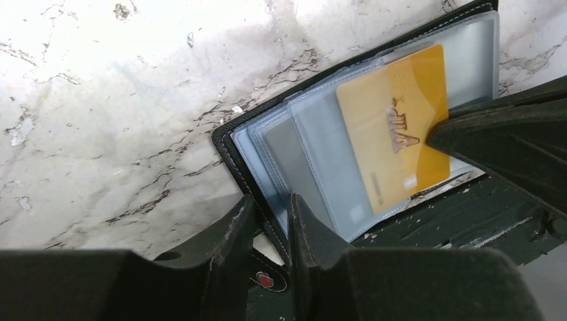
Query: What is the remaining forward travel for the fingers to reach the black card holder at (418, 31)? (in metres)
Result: Close to 0.073 metres.
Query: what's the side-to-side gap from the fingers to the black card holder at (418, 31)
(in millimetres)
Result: It comes to 79 millimetres right.
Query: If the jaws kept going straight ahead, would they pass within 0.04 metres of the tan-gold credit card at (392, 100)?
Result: no
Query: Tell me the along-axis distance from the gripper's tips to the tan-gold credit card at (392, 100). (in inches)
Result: The tan-gold credit card at (392, 100): 1.4 inches.
